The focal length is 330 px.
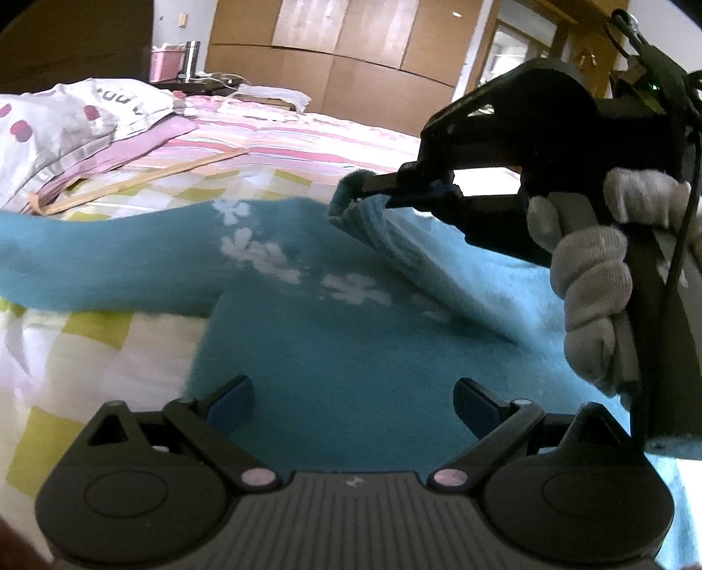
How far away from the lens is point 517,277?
0.33 metres

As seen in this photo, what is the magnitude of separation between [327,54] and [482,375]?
213.4 centimetres

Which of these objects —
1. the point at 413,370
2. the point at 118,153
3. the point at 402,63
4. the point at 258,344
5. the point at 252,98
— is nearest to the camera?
the point at 258,344

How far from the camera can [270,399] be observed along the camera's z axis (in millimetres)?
157

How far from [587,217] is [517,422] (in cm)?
8.5

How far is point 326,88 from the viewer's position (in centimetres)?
175.0

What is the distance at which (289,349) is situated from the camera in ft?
0.59

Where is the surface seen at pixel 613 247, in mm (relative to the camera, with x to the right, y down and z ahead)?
(86, -19, 81)

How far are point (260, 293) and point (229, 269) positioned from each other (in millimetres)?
36

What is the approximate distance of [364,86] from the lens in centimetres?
175.7

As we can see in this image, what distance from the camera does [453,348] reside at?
22.7 cm

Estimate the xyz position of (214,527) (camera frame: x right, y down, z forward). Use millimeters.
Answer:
(-24, 38, 43)

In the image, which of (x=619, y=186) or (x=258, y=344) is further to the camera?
(x=258, y=344)

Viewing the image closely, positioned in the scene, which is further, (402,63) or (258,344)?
(402,63)

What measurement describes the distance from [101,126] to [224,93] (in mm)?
928

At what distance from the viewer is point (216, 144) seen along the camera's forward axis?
562mm

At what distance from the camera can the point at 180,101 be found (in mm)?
582

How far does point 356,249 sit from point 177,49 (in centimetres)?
137.1

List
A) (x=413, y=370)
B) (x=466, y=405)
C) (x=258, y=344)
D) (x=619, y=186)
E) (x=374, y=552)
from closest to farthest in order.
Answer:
(x=374, y=552) < (x=619, y=186) < (x=466, y=405) < (x=258, y=344) < (x=413, y=370)

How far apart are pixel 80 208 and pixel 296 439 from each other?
361 mm

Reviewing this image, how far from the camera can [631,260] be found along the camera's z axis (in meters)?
0.08

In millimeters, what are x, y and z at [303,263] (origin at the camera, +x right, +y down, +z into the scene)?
(-39, -32, 253)

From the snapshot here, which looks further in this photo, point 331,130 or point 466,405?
point 331,130
